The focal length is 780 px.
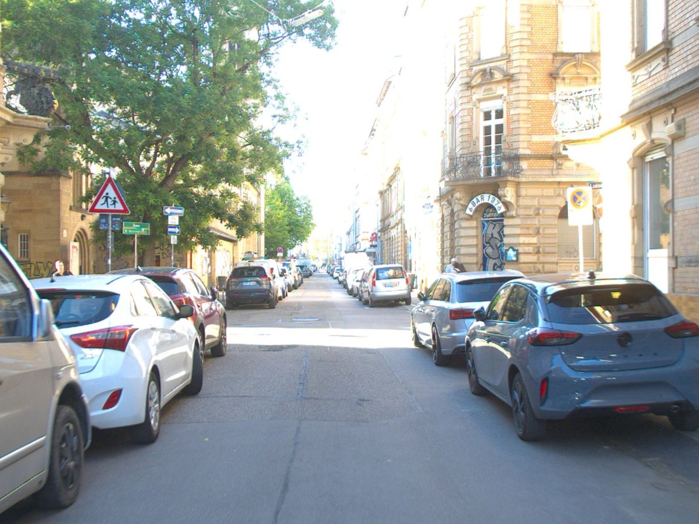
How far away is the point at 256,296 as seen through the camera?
96.8 ft

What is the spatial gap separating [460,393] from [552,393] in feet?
9.41

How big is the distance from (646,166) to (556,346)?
27.2ft

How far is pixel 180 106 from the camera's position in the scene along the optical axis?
976 inches

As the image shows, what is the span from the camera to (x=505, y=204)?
2986cm

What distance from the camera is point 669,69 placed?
43.0ft

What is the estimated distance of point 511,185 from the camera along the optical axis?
1156 inches

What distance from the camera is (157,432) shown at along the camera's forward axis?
6.82 metres

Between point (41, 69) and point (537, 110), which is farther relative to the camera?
point (537, 110)

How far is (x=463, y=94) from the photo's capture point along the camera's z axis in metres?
31.3

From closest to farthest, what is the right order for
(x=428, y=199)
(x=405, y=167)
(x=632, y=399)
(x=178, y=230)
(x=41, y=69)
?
(x=632, y=399) → (x=41, y=69) → (x=178, y=230) → (x=428, y=199) → (x=405, y=167)

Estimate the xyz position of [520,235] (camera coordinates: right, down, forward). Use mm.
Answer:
(6471, -937, 29593)

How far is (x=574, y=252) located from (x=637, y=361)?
78.7 feet

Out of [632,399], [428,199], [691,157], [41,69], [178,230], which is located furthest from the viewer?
[428,199]

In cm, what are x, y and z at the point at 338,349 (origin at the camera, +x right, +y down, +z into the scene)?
(-21, 156, 1464)

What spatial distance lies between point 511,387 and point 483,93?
2422 centimetres

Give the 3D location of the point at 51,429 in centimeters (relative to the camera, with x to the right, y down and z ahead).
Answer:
(-181, 97, 474)

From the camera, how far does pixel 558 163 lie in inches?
1163

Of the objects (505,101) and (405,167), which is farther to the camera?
(405,167)

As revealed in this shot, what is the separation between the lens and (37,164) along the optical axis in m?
28.9

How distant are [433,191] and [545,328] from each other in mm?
33760

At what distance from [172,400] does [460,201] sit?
78.2 feet

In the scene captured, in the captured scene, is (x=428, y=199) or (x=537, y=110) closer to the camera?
(x=537, y=110)
